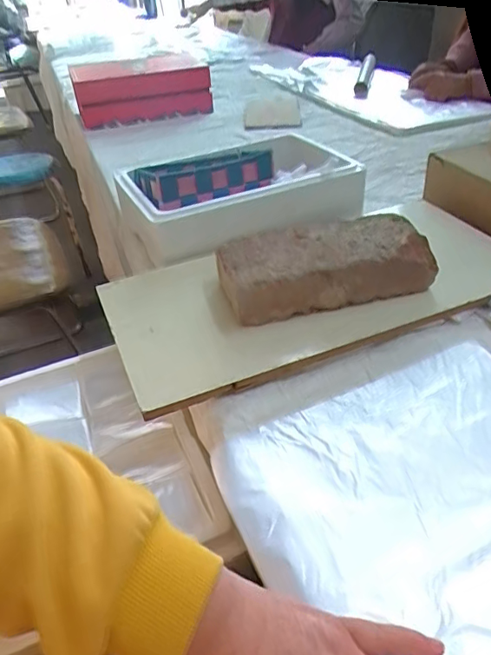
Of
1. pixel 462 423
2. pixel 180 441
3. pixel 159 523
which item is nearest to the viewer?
pixel 159 523

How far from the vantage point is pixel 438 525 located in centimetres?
37.0

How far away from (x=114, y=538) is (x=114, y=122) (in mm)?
1089

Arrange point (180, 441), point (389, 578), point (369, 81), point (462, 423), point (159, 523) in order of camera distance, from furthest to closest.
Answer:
point (369, 81)
point (180, 441)
point (462, 423)
point (389, 578)
point (159, 523)

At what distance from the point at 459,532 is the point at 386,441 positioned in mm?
91

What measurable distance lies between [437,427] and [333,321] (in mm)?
158

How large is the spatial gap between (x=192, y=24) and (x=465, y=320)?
2108 millimetres

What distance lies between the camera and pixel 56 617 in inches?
10.26

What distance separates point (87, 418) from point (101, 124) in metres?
0.835

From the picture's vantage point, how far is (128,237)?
804mm

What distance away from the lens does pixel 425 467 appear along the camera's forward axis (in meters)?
0.409

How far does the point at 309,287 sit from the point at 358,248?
7.1cm

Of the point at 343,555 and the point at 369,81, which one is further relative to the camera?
the point at 369,81

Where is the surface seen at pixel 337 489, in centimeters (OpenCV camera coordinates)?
(7.3, 12.8, 40.0)

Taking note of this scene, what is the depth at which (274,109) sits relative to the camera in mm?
1145

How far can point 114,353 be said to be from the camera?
647mm

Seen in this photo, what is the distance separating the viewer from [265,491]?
1.316 feet

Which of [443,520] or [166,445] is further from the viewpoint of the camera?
[166,445]

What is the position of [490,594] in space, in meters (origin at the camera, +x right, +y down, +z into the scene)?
(0.162, 0.176, 0.333)

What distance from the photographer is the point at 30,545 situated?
26.4 centimetres

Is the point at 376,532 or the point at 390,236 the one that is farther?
the point at 390,236

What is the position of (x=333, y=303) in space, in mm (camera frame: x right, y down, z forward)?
(94, -25, 538)

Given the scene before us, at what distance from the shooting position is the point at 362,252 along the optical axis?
0.526 metres
